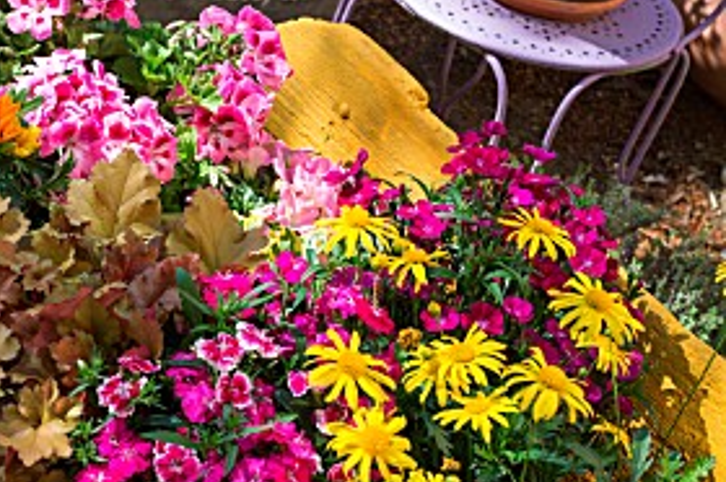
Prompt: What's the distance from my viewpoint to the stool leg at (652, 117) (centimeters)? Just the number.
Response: 290.3

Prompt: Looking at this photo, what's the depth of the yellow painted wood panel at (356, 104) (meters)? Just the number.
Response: 1.869

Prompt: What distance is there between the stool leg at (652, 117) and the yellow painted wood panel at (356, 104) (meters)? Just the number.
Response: 1.121

